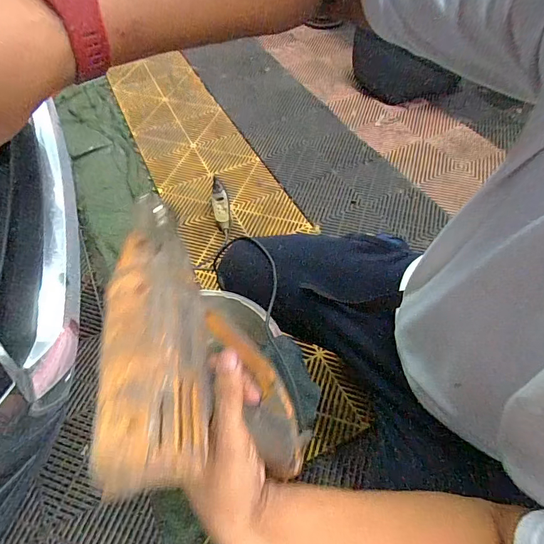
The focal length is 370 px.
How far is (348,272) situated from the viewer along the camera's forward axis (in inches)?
24.51

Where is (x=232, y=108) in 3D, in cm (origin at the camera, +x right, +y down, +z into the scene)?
(-18.1, -75.4, 170.9)

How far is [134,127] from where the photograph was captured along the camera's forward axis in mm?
1555

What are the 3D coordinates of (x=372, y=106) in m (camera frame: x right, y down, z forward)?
(0.425, -0.701, 1.565)

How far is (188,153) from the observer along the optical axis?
56.75 inches

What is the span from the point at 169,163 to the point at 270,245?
897 mm

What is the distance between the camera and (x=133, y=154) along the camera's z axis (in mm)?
1489

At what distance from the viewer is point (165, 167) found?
4.554ft

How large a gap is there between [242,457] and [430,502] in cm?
19.1

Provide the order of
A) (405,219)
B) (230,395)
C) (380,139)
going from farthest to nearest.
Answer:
(380,139)
(405,219)
(230,395)

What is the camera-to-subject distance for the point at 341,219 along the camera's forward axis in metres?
1.185

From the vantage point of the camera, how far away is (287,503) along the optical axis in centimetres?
30.3

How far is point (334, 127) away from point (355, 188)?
15.49 inches

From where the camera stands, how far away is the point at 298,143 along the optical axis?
1.466 metres

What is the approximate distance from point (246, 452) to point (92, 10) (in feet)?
0.949

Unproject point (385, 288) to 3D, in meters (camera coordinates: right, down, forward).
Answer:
(0.184, 0.027, 0.604)

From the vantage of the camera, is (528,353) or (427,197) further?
(427,197)

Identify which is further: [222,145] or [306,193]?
[222,145]

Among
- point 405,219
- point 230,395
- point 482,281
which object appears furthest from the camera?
point 405,219

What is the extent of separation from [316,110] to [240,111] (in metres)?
0.373

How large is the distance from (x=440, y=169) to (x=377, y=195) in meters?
0.279

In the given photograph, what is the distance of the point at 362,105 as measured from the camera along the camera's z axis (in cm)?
157.1

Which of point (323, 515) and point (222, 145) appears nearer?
point (323, 515)
